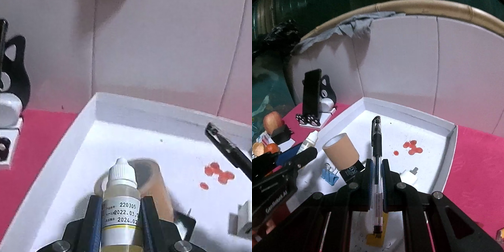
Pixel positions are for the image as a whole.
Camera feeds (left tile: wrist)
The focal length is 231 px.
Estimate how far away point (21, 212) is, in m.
0.151
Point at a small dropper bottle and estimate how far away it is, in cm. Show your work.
Location: (122, 207)
Edges: (102, 213), (139, 213)
Size in pixels = 139 - 102 = 37 px
Physical size ~ 1.8 cm
Distance = focal length * physical size / size in pixels = 231 * 1.8 / 37 = 11.2 cm
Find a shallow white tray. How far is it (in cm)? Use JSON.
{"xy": [85, 117], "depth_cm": 28.1}
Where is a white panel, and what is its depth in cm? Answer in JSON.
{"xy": [197, 35], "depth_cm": 26.6}
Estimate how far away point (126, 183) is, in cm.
11.9
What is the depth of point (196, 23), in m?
0.257
